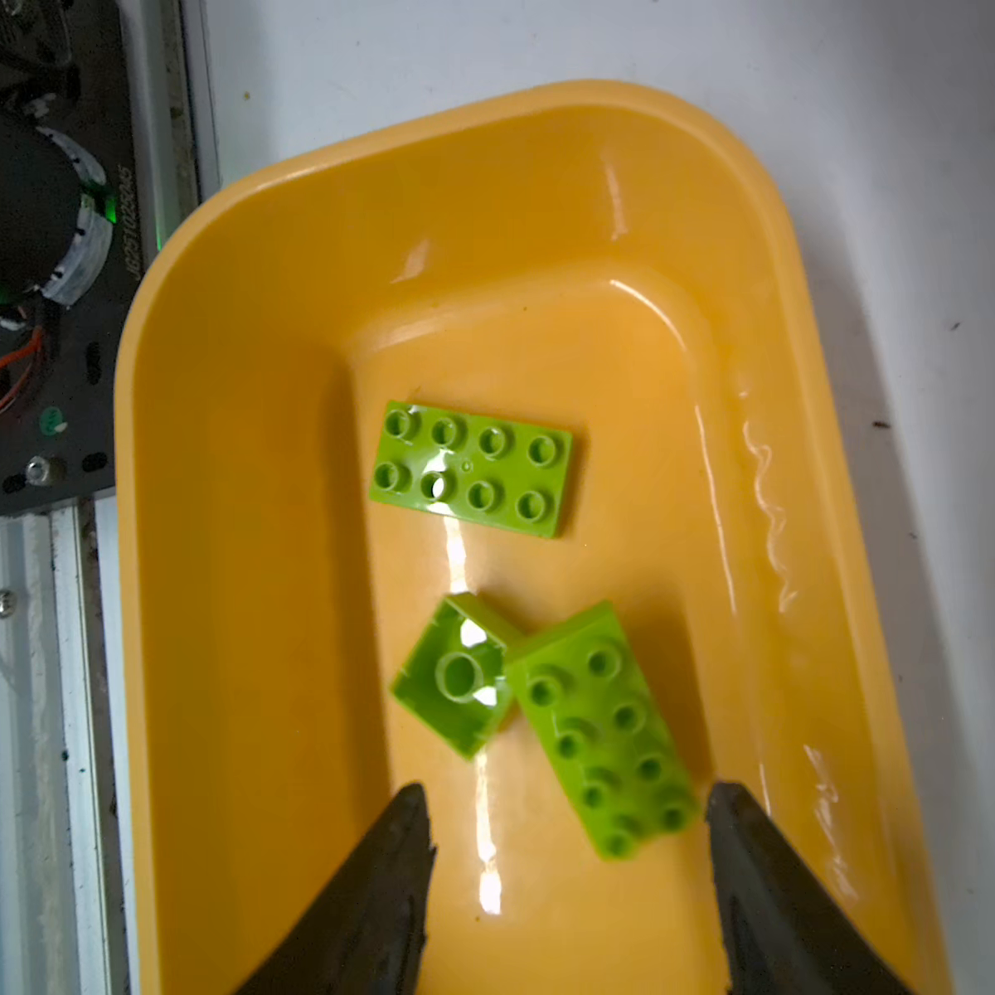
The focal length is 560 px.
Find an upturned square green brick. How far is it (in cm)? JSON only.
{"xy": [456, 677], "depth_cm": 16.8}
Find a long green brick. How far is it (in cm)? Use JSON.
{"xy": [601, 732], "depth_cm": 14.9}
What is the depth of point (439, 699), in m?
0.168
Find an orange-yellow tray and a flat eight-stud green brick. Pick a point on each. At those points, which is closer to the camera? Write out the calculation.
Orange-yellow tray: at (137, 516), depth ≈ 13.2 cm
Flat eight-stud green brick: at (471, 469), depth ≈ 17.7 cm
Depths: 13.2 < 17.7
Answer: orange-yellow tray
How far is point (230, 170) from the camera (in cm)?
21.7
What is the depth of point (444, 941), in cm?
17.3
